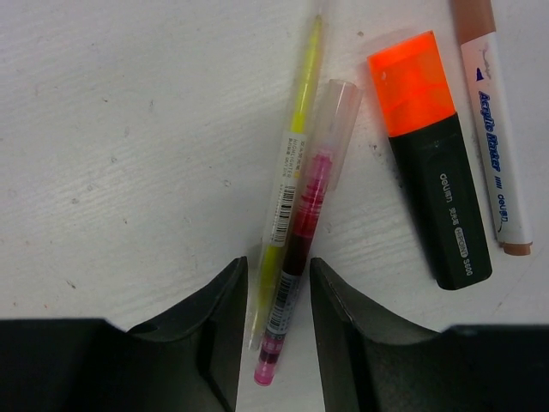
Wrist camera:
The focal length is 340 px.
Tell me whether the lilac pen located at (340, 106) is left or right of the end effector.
Looks like right.
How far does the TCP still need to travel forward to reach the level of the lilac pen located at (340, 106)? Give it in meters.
The lilac pen located at (340, 106): 0.039 m.
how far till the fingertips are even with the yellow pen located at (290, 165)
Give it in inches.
The yellow pen located at (290, 165): 1.0 in.
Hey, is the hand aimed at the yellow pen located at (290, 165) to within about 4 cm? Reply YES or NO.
YES
